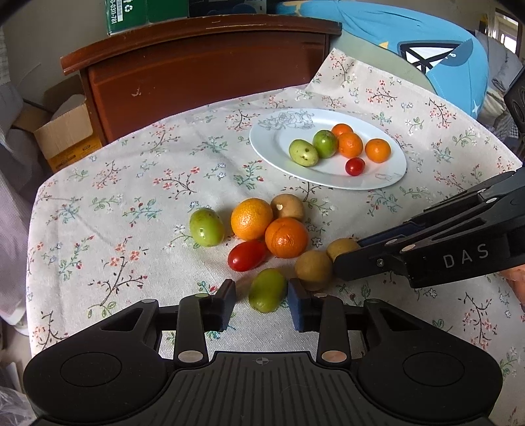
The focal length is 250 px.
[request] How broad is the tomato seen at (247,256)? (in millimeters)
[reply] 21 millimeters.
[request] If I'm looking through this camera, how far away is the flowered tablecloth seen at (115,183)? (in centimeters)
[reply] 25.2 centimeters.
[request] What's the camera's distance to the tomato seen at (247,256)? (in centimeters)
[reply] 17.3 centimeters.
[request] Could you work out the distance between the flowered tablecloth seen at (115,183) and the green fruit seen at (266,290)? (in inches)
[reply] 8.8 inches.
